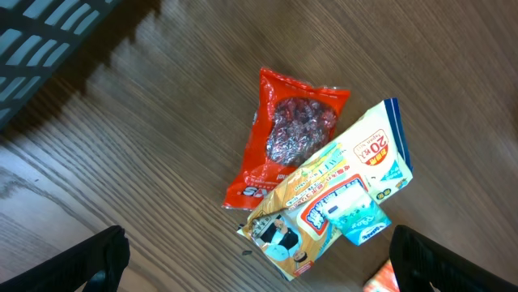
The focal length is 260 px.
- Looking at this photo directly, which side of the picture is the packet at x=364, y=161 on, right or left?
- right
- Which border of the image, right or left, is nearer to the packet at x=364, y=161?
- right
